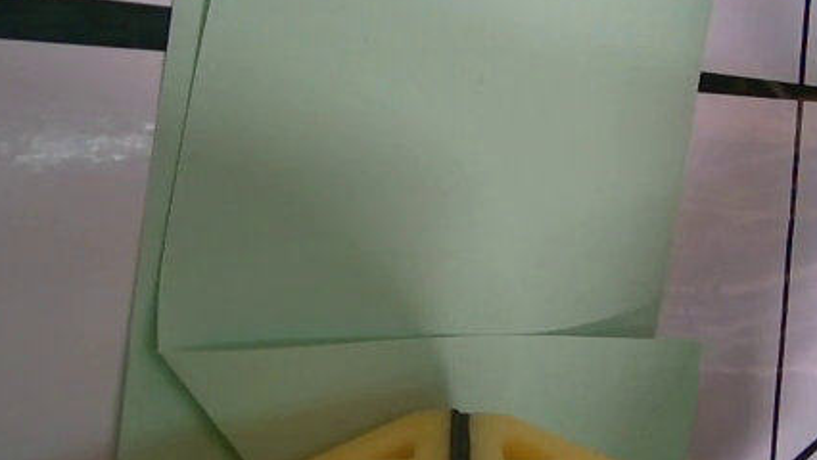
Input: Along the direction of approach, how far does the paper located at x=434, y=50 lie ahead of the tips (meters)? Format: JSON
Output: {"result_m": 0.02}
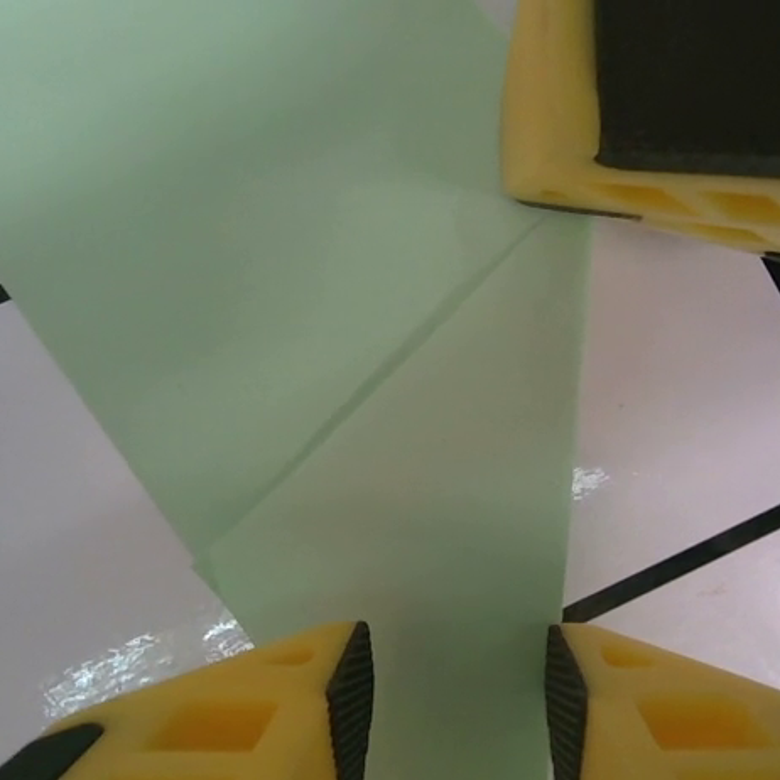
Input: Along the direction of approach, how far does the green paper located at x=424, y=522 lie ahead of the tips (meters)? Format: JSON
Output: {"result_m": 0.03}
